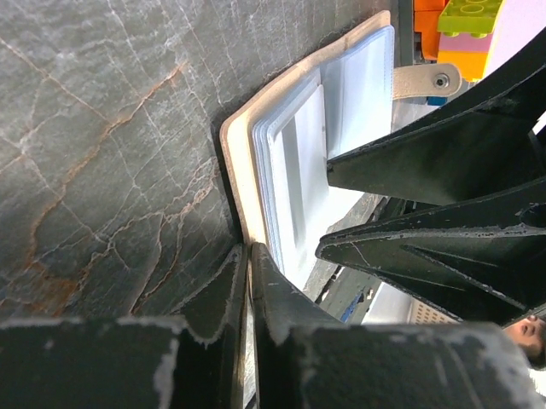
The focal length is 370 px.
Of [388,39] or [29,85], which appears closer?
[29,85]

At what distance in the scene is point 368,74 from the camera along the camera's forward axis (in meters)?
0.200

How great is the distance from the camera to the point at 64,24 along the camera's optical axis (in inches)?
2.88

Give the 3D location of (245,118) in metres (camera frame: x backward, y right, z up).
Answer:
(-0.124, -0.010, 0.029)

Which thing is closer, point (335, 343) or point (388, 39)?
point (335, 343)

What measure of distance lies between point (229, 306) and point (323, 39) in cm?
13.9

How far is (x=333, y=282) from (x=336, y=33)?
6.71 inches

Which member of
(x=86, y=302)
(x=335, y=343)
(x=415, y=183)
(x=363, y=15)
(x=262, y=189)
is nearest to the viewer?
(x=335, y=343)

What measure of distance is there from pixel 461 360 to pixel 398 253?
124mm

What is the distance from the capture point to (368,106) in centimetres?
21.4

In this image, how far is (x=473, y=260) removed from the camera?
0.484 feet

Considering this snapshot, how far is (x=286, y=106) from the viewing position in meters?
0.137

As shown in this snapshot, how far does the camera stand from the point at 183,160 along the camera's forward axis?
0.112 meters

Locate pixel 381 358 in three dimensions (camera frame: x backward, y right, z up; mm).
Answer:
(-32, 9, -13)

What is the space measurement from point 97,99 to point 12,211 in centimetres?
3.1

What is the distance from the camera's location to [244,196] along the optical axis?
5.27 inches

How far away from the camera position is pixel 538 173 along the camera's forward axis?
151mm
